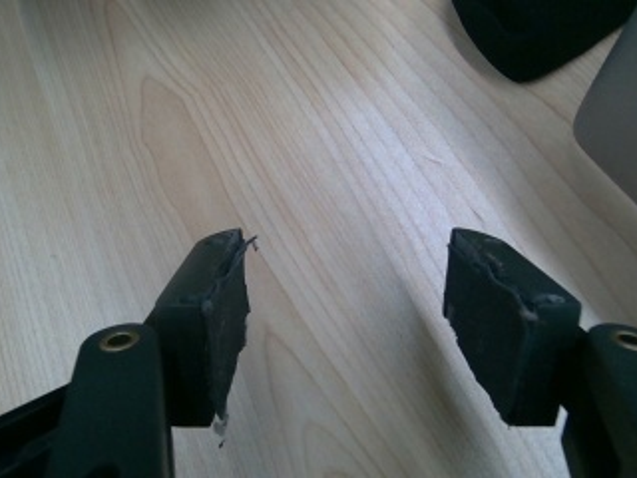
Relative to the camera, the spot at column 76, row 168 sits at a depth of 7.1 in.
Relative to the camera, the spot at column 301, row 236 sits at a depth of 6.1 in.
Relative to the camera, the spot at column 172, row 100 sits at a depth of 7.2 in.
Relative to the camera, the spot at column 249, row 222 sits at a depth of 6.3 in.
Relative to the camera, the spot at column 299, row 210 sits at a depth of 6.2 in.
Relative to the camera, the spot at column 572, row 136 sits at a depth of 5.9 in.
